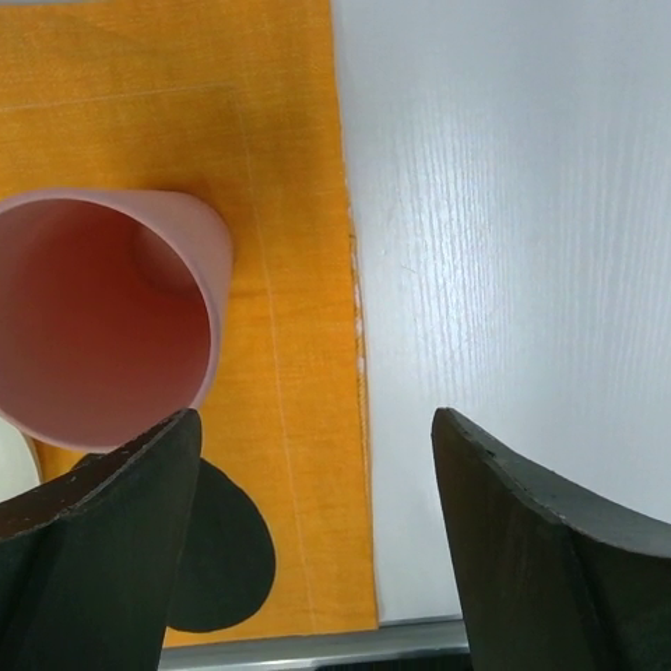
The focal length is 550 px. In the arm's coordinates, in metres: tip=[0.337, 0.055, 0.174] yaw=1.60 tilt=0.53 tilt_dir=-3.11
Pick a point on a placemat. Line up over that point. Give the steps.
Placemat: pixel (206, 98)
Where the gripper would land: (318, 282)
Error right in the picture ≈ -0.054 m
Error up in the picture ≈ 0.091 m
Picture right, in the arm's axes = (cos(yaw), sin(yaw)) = (cos(1.60), sin(1.60)) = (-0.029, 1.000)
Picture up, in the arm's axes = (-sin(yaw), cos(yaw)) = (-1.000, -0.029)
Move = error right × picture right + error up × picture up = -0.054 × (-0.029, 1.000) + 0.091 × (-1.000, -0.029) = (-0.089, -0.057) m
New position = tip + move = (0.337, 0.055) + (-0.089, -0.057) = (0.248, -0.002) m
Length of the move = √((-0.089)² + (-0.057)²) = 0.106 m
Lined up before moving (within 0.02 m)? 0.106 ≥ 0.02, so no
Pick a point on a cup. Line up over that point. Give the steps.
Cup: pixel (84, 297)
Where the gripper would land: (318, 282)
Error right in the picture ≈ -0.102 m
Error up in the picture ≈ 0.006 m (measured parallel to the ground, though from here the point appears below the landing spot)
Picture right, in the arm's axes = (cos(yaw), sin(yaw)) = (cos(1.60), sin(1.60)) = (-0.029, 1.000)
Picture up, in the arm's axes = (-sin(yaw), cos(yaw)) = (-1.000, -0.029)
Move = error right × picture right + error up × picture up = -0.102 × (-0.029, 1.000) + 0.006 × (-1.000, -0.029) = (-0.003, -0.102) m
New position = tip + move = (0.337, 0.055) + (-0.003, -0.102) = (0.334, -0.047) m
Length of the move = √((-0.003)² + (-0.102)²) = 0.102 m
Lined up before moving (within 0.02 m)? 0.102 ≥ 0.02, so no
